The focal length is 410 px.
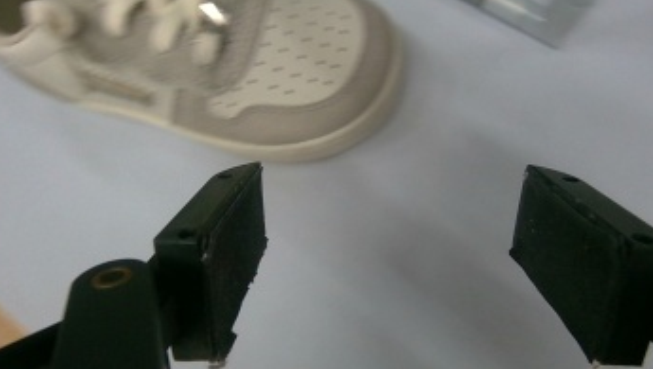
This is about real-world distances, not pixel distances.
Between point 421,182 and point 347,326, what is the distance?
0.06 meters

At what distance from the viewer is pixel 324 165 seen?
0.17 metres

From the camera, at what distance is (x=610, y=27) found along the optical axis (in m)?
0.16

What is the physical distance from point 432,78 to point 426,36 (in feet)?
0.06

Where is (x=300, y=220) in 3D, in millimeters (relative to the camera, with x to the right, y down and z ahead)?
(-10, 14, 165)

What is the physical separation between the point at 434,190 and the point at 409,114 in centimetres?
3.3

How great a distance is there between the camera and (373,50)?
0.458 ft

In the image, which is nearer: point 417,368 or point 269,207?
point 417,368

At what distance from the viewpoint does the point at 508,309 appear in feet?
0.48

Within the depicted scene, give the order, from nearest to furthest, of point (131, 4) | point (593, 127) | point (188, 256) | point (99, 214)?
point (188, 256) < point (131, 4) < point (593, 127) < point (99, 214)

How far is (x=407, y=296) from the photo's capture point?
153 mm

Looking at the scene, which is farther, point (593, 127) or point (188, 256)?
point (593, 127)

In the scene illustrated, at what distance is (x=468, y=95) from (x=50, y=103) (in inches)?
7.41

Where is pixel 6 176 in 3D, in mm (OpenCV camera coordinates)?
(-143, -4, 191)

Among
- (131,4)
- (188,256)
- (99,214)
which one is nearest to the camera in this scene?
(188,256)

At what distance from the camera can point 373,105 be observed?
0.15 meters

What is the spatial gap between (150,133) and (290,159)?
0.07 m

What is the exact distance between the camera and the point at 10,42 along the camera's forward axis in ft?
0.43

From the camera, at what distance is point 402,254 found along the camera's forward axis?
0.513 ft

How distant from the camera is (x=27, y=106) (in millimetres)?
197

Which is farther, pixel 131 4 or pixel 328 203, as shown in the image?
pixel 328 203

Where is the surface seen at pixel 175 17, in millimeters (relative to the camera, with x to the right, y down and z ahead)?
(-49, -54, 134)

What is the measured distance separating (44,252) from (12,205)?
0.03 metres
